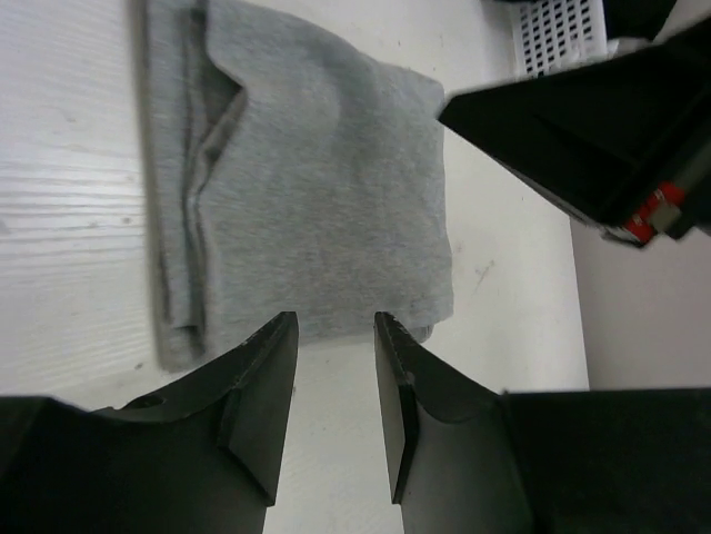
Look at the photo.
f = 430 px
- Tell me the distance from the viewpoint to the grey garment at pixel (311, 200). Report lengths in inches. Roughly is fine. Don't use digits.
- Ten inches
- Am I right that the spot at pixel (466, 218) is closer to the camera than the spot at pixel (556, 323), or not? (yes/no)
- Yes
- What is the depth separation between the spot at pixel (641, 155) and the spot at pixel (511, 340), the farther of the two in inches? Roughly is fine. Don't use digits.
- Twelve inches
- How far does the spot at pixel (306, 383) lie from the point of view of this shot in inches? Roughly is fine. Don't use digits.
- Ten inches
- How far away does the spot at pixel (479, 37) sit from the point where this was shot in inches? Roughly is fine. Don't use digits.
- Eighteen inches
